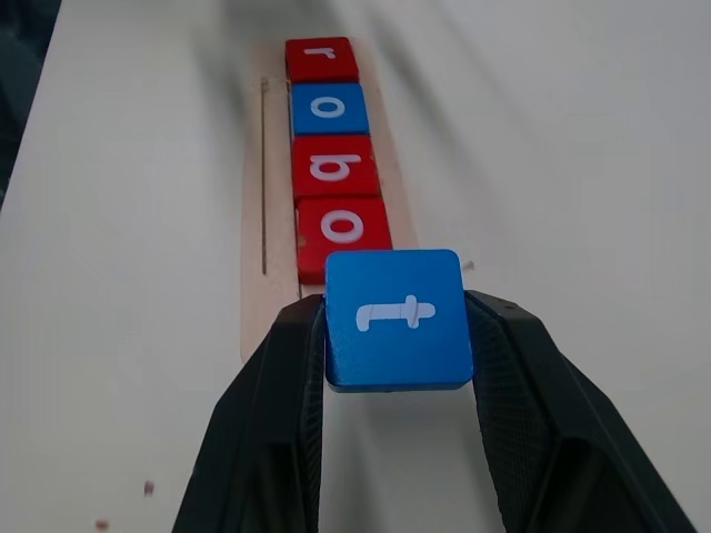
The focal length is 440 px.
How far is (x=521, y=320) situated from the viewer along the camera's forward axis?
79 millimetres

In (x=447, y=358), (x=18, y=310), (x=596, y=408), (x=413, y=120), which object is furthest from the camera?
(x=413, y=120)

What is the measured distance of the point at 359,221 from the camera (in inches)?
6.19

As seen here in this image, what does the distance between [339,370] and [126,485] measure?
78 millimetres

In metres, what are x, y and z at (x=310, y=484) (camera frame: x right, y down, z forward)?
(-0.006, 0.033, 0.066)

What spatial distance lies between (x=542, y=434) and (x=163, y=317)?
0.122 m

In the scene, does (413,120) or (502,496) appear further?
(413,120)

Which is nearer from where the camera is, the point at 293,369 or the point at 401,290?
the point at 293,369

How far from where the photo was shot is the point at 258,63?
8.11 inches

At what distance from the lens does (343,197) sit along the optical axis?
0.163m

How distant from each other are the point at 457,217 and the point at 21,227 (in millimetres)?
165

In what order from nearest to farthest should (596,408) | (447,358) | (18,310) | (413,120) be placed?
1. (596,408)
2. (447,358)
3. (18,310)
4. (413,120)

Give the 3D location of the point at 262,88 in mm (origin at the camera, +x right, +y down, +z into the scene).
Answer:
(-40, -81, 197)

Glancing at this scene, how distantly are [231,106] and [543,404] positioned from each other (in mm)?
182

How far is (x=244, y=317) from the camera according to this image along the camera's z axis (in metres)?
0.147

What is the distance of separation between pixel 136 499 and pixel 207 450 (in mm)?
80

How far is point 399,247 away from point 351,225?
20 millimetres

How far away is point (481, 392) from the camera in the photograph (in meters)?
0.088

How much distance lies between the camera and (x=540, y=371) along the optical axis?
2.67 inches

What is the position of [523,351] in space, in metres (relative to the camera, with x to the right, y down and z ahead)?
(0.028, 0.014, 0.072)

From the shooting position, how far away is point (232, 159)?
18.1 centimetres

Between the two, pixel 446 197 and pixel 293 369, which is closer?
pixel 293 369

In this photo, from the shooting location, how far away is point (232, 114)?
19.4cm
